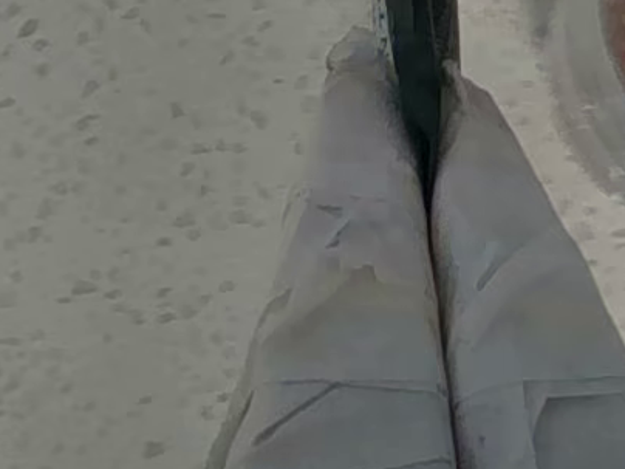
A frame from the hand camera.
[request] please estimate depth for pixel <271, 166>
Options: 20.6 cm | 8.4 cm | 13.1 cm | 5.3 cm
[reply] 20.6 cm
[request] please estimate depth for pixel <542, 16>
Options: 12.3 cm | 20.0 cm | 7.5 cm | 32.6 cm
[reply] 20.0 cm
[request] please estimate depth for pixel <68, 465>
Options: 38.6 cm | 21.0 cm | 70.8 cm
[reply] 21.0 cm
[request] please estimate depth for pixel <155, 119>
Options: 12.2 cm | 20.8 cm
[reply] 20.8 cm
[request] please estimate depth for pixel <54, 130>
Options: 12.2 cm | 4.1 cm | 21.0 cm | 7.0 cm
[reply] 21.0 cm
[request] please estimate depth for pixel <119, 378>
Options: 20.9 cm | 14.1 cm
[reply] 20.9 cm
